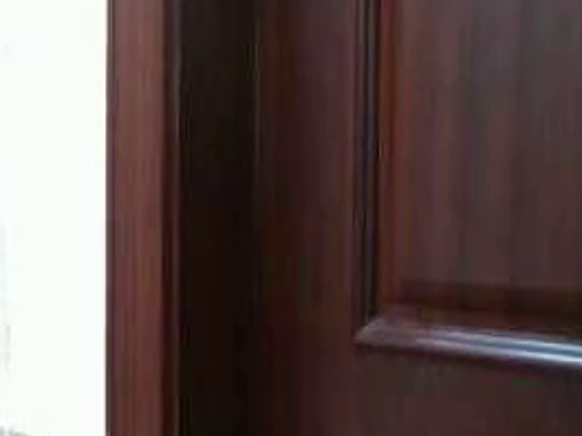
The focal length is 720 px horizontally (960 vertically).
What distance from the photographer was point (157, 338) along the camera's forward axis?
2.045 ft

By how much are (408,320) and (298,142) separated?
16.7 centimetres

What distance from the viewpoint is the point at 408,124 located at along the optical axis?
1.961 ft

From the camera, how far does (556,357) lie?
0.511m

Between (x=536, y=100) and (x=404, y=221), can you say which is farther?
(x=404, y=221)

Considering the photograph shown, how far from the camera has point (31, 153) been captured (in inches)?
30.52

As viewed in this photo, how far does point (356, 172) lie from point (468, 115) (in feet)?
0.367

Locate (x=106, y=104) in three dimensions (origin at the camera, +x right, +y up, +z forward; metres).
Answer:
(-0.159, 0.075, 0.654)

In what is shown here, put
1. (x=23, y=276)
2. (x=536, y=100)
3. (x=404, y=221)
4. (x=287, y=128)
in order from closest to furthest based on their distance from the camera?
1. (x=536, y=100)
2. (x=404, y=221)
3. (x=287, y=128)
4. (x=23, y=276)

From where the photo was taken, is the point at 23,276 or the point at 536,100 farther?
the point at 23,276

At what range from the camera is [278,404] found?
2.223ft

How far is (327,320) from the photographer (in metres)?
0.645

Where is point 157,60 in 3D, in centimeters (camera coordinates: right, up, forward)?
(-11.0, 10.1, 62.4)

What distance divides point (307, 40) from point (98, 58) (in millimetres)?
206

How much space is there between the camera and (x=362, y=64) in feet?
2.059

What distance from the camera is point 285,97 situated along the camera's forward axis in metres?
0.680

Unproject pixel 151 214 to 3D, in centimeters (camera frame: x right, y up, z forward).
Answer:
(-11.6, 0.2, 62.6)

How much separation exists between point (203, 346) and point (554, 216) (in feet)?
1.043

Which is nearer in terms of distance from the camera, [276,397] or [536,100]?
[536,100]

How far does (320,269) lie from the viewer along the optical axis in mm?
650

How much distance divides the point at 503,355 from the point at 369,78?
0.703 feet

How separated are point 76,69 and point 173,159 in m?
0.171

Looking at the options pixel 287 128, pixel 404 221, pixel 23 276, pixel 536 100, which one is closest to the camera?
pixel 536 100
